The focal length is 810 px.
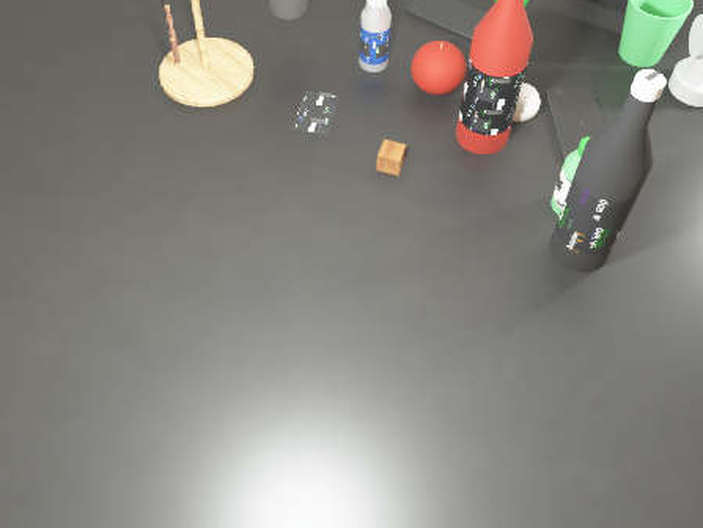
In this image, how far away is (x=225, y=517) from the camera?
880mm

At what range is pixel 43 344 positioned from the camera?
990 mm

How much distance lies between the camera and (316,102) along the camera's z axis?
123.1 centimetres

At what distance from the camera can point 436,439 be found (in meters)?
0.936

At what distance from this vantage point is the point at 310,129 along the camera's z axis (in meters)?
1.200

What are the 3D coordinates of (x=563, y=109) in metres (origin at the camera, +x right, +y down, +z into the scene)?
(0.316, -0.231, 1.221)

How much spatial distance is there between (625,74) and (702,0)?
24.5cm

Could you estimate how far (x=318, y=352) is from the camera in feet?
3.260

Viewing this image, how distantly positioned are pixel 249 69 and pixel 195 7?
0.456 feet

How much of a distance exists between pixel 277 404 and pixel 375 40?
581 mm

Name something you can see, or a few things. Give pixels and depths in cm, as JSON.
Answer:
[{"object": "bottle", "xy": [497, 63], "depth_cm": 103.7}]

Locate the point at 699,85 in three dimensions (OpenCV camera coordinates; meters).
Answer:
(0.512, -0.264, 1.216)

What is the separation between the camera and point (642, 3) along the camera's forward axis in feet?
4.165

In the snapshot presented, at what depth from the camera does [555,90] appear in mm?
1244
